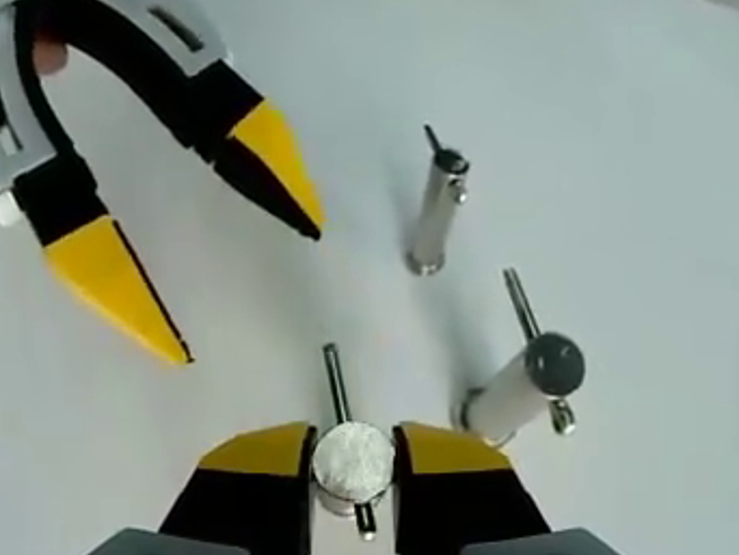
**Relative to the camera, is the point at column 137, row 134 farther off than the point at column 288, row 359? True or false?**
true

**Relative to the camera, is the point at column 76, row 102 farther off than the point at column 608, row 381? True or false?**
true

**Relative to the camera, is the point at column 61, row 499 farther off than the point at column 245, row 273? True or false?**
false

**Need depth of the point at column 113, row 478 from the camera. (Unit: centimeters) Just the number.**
14.5

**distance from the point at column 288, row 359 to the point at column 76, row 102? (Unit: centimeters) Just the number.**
24.0

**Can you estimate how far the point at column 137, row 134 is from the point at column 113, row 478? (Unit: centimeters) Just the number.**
19.4

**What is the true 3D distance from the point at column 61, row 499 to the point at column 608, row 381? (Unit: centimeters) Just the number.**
23.4

